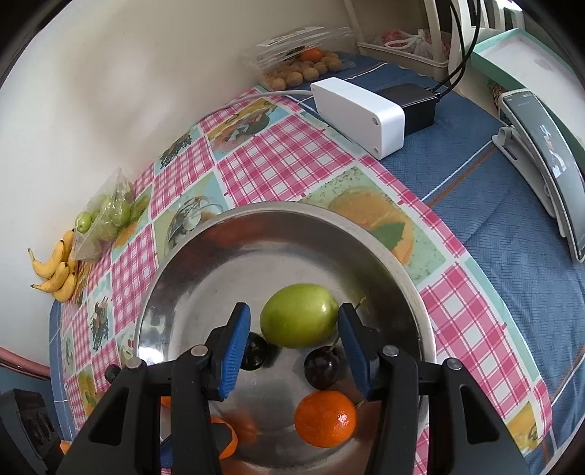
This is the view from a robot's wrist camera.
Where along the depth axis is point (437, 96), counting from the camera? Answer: Roughly 15.3 cm
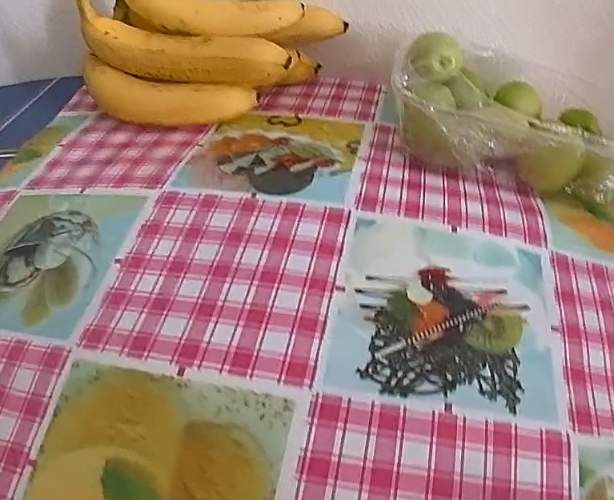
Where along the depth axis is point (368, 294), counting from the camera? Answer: Roughly 25.5 cm
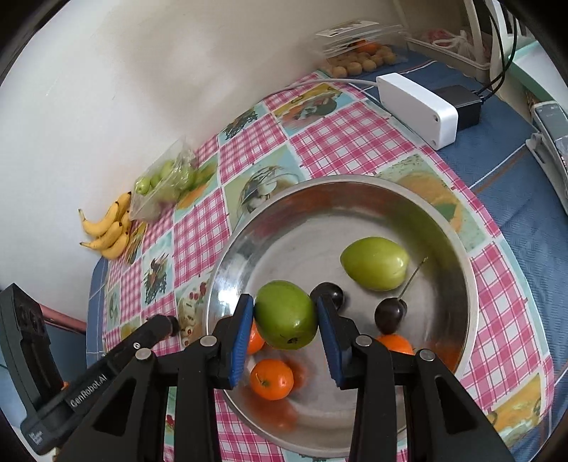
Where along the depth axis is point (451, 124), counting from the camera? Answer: Roughly 13.9 cm
